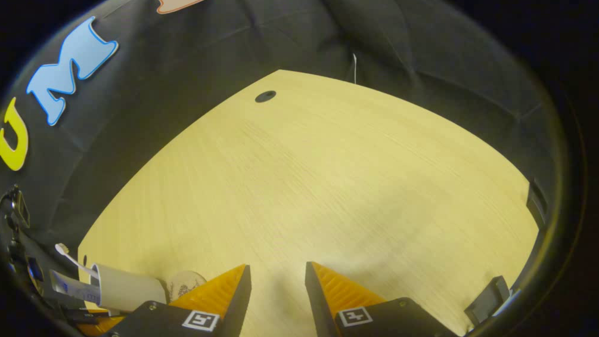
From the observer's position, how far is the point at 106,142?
0.347 m

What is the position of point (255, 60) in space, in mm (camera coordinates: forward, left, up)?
(499, 110, 373)

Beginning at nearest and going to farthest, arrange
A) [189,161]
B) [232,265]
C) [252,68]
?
1. [232,265]
2. [189,161]
3. [252,68]

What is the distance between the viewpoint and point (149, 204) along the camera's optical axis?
0.317 metres

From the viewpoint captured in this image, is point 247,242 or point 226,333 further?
point 247,242

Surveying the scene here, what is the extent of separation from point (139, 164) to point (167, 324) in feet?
1.967

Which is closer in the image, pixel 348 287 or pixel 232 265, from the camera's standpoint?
pixel 348 287

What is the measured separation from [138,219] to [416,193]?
1.615 ft

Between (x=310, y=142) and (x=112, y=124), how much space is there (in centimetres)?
51.7

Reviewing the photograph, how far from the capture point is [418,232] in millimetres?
159

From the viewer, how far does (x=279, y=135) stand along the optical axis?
319 millimetres

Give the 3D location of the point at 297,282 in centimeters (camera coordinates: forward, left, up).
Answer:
(15.8, -0.2, -12.1)

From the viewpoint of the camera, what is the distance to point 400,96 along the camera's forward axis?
49.9 cm

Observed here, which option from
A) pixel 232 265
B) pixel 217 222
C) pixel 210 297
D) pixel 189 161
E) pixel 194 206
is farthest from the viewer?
pixel 189 161

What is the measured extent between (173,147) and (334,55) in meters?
0.584

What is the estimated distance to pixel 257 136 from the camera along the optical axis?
1.108 ft

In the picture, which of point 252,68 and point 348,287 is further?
point 252,68

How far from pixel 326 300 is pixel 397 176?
17.2 cm

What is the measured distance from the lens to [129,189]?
40.3 cm

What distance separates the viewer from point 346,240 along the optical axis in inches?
6.94

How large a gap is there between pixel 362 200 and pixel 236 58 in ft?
1.741

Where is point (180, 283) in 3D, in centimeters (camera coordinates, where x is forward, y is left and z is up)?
(18.0, 15.3, -16.7)

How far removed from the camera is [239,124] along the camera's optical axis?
1.280 feet
